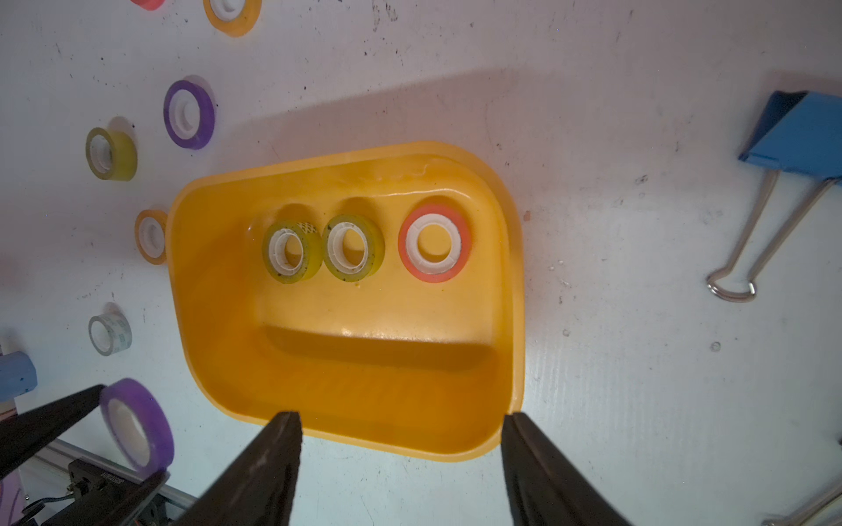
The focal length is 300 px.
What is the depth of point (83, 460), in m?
0.423
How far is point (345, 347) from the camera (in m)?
0.254
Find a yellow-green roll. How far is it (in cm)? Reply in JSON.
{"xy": [287, 272], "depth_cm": 24.4}
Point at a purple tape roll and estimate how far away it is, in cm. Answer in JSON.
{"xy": [185, 101], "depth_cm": 26.9}
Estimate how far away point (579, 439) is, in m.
0.206
